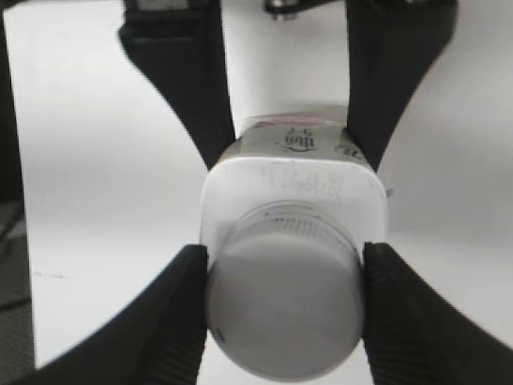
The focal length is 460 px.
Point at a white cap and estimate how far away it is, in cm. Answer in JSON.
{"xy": [285, 306], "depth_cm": 10.8}
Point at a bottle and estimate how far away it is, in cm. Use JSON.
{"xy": [294, 199], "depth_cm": 13.1}
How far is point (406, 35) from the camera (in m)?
0.125
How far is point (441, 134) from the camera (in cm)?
22.5
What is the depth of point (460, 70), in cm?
21.8
